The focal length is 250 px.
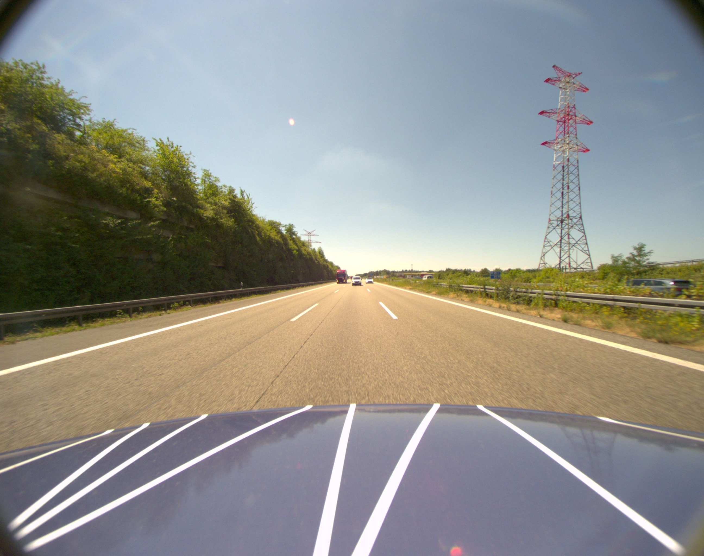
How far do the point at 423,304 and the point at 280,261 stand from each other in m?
33.8

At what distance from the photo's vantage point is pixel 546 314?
9.58 metres

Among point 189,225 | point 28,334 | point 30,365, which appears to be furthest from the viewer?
point 189,225

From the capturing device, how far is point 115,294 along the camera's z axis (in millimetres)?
12504

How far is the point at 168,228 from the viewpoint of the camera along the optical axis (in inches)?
701

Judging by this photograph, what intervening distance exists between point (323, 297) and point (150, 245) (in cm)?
1219

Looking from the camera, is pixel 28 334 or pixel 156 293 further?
pixel 156 293

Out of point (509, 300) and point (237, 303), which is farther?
point (237, 303)

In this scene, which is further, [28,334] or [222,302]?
[222,302]

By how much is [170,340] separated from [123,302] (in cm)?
840

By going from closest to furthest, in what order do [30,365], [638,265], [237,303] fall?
[30,365] → [237,303] → [638,265]

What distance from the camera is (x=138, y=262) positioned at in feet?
50.2

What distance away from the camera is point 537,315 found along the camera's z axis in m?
9.41

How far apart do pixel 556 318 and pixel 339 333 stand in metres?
7.77

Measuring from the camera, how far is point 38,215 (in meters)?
10.3

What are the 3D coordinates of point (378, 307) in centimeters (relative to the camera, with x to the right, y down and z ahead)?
(137, 145, 1347)

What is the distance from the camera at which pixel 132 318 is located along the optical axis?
37.3ft

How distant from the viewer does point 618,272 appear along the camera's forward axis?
34124 mm

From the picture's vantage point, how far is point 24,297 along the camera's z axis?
913 centimetres

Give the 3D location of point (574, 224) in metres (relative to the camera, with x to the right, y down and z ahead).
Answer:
(65.94, -16.76, 73.65)

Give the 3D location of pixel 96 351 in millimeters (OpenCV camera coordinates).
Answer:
(-6312, 1744, 6063)

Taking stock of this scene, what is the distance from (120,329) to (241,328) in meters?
4.49

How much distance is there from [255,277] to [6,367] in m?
23.8
